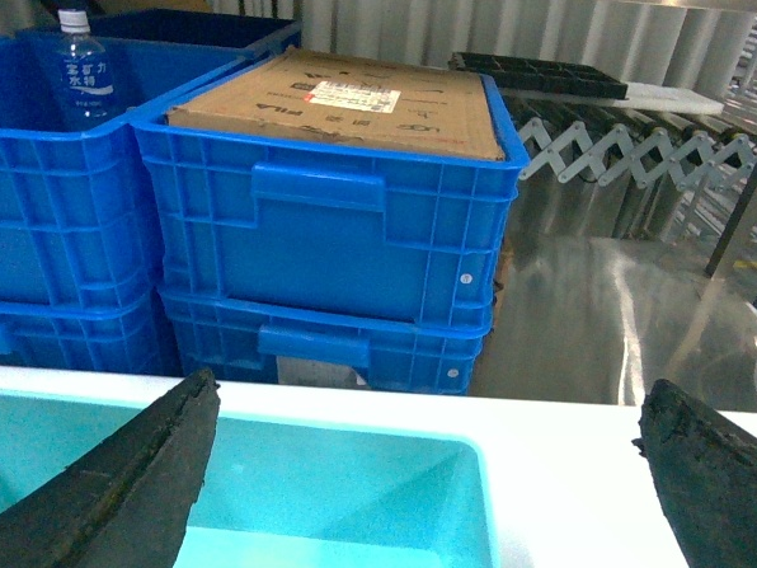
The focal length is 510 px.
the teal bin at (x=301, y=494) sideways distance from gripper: left: 6.1 cm
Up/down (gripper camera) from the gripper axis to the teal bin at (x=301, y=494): down
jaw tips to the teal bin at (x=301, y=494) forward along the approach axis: 12.5 cm
